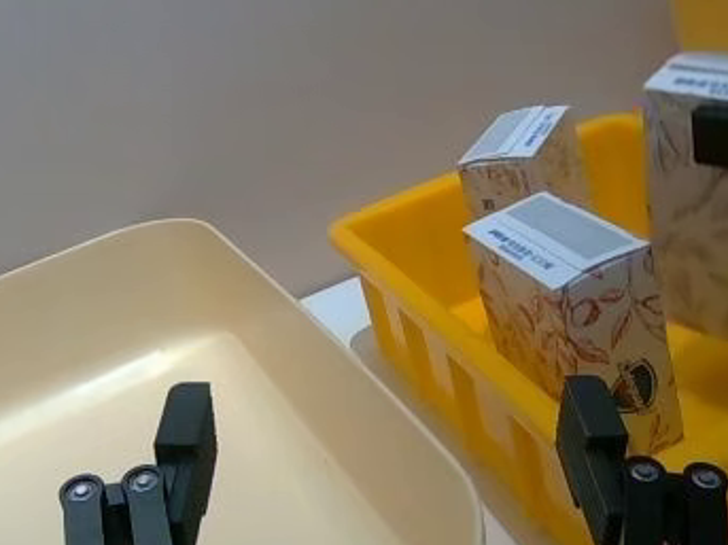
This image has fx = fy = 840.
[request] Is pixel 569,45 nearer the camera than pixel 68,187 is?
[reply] no
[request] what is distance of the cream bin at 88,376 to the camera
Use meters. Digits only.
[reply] 0.463
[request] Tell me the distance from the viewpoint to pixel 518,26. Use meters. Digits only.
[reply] 0.508
